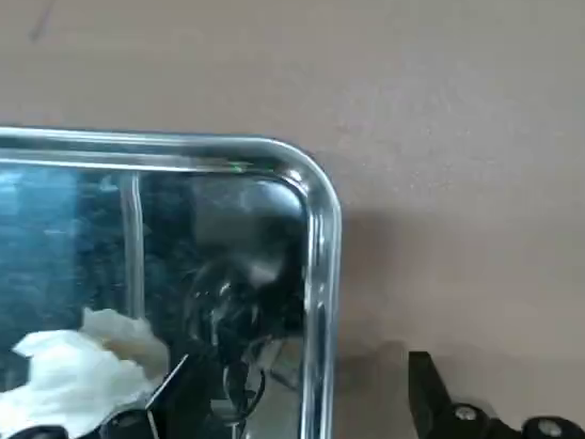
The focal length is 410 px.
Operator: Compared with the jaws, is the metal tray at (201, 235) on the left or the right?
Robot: That's left.
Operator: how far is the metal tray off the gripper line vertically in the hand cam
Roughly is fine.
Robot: Target offset 5 cm up.
